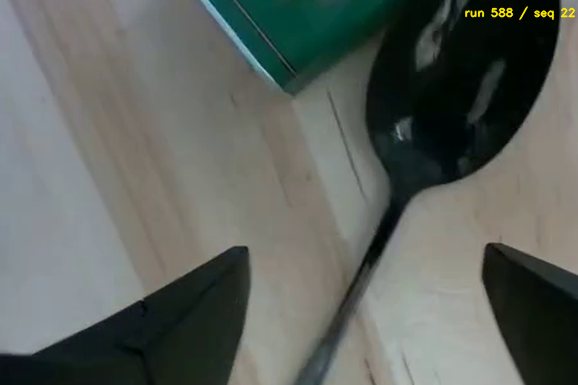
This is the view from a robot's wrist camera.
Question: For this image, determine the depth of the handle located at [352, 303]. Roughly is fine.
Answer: Looking through the camera, the handle located at [352, 303] is about 137 millimeters away.

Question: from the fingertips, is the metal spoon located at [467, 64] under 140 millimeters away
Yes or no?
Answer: Yes.

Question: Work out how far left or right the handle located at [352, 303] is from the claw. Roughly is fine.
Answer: The lateral move that lines the hand up with the handle located at [352, 303] is 5 millimeters left.

